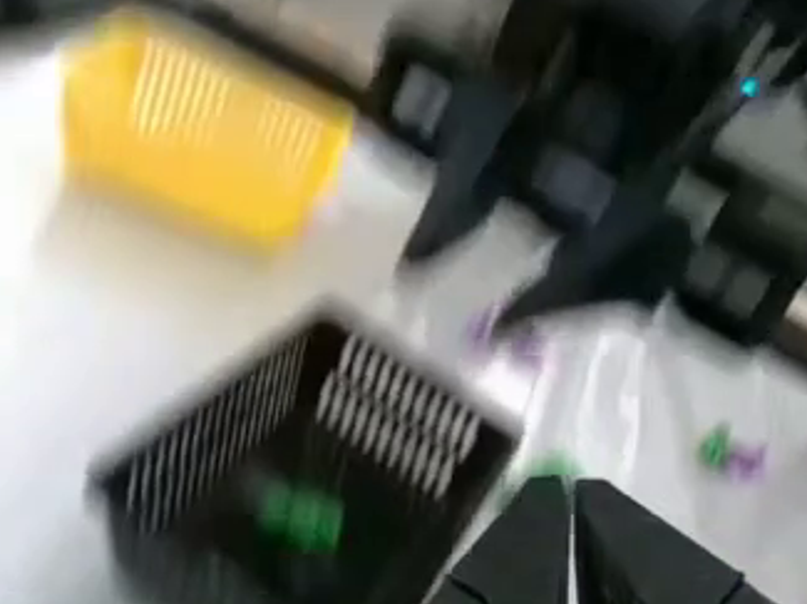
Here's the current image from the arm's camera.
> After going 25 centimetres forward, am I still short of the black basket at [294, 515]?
No.
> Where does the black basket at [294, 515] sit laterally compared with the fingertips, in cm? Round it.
Left by 9 centimetres.
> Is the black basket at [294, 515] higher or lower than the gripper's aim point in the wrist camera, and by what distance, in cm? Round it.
Down by 11 centimetres.
